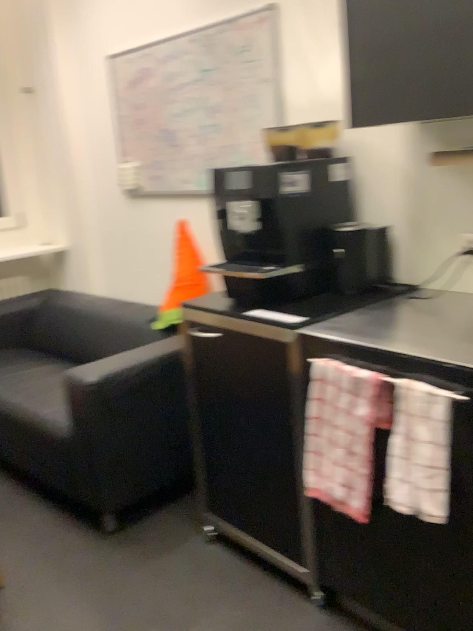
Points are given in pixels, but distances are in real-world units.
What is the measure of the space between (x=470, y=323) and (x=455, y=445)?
426mm

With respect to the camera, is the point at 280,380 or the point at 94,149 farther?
the point at 94,149

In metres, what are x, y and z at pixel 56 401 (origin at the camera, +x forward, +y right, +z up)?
(2.78, -0.78, -0.37)

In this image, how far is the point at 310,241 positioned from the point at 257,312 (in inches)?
15.3

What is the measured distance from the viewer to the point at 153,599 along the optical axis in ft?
6.89

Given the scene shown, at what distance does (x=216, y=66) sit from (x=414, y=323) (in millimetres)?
1550

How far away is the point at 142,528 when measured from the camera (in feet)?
8.22

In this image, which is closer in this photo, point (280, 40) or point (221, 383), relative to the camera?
point (221, 383)

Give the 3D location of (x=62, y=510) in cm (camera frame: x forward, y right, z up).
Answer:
(268, -72, -81)

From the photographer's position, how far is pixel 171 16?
2889 mm

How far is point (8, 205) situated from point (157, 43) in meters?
1.62

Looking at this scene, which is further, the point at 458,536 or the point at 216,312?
the point at 216,312

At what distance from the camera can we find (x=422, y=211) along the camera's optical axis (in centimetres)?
210

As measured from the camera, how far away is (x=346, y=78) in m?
1.68

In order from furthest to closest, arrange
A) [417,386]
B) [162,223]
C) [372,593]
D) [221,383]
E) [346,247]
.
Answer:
1. [162,223]
2. [346,247]
3. [221,383]
4. [372,593]
5. [417,386]

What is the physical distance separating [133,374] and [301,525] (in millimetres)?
810

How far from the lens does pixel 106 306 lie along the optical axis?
3.42m

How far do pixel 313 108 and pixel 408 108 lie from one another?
0.73m

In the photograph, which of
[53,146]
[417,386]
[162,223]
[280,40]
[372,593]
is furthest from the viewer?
[53,146]

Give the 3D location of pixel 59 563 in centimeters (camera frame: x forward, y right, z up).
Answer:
(233, -63, -89)

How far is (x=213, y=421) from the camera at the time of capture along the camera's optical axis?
2112mm

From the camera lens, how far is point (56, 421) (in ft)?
8.55

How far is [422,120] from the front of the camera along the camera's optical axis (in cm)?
164
